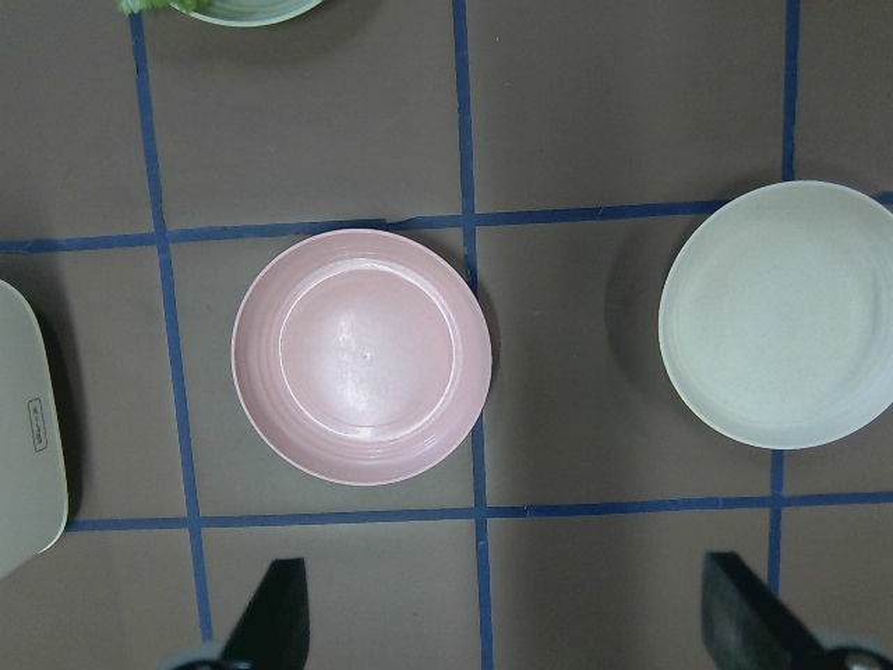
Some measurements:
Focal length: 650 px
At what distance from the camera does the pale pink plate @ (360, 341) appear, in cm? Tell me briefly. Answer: Roughly 52 cm from the viewpoint.
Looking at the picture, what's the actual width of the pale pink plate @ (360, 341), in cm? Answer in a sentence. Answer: It measures about 20 cm.
